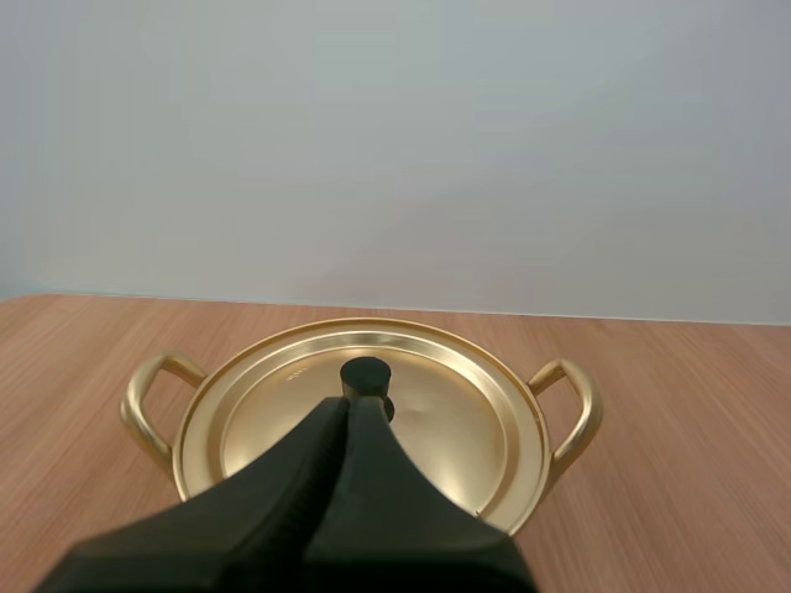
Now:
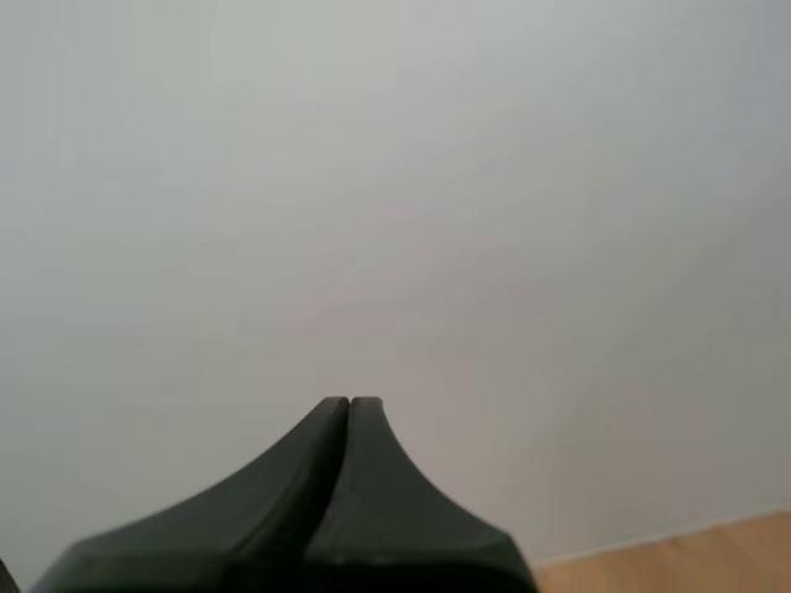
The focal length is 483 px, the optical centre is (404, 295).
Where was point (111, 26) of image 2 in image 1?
out of view
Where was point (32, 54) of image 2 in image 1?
out of view
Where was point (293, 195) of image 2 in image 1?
out of view
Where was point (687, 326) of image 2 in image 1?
[714, 85]
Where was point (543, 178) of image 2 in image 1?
out of view
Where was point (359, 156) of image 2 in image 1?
out of view
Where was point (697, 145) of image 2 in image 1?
out of view
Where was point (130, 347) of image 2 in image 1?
out of view
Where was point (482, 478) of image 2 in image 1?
[417, 201]
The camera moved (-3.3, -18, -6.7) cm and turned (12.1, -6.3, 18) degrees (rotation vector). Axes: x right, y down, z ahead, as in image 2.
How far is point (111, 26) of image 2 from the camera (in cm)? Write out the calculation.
Same point in image 1: out of view, so can't triangulate
Depth ~ 33.0 cm
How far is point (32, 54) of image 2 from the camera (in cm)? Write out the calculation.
Same point in image 1: out of view, so can't triangulate
Depth ~ 33.4 cm
